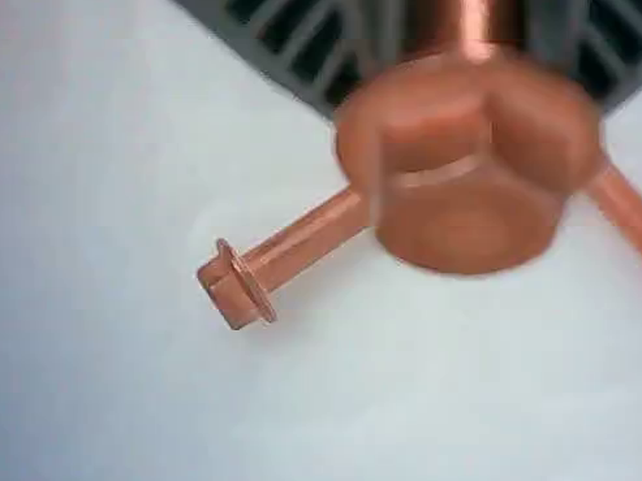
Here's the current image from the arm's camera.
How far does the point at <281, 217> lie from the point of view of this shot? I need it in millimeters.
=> 287 millimeters from the camera.
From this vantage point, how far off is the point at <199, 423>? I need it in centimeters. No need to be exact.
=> 29 centimeters or so.
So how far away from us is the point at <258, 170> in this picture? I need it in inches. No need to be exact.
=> Approximately 11 inches.
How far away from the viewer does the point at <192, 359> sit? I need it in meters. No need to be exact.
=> I'd say 0.29 meters.
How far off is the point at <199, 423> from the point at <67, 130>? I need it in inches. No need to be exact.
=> approx 6 inches
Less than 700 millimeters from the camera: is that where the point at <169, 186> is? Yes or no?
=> Yes.
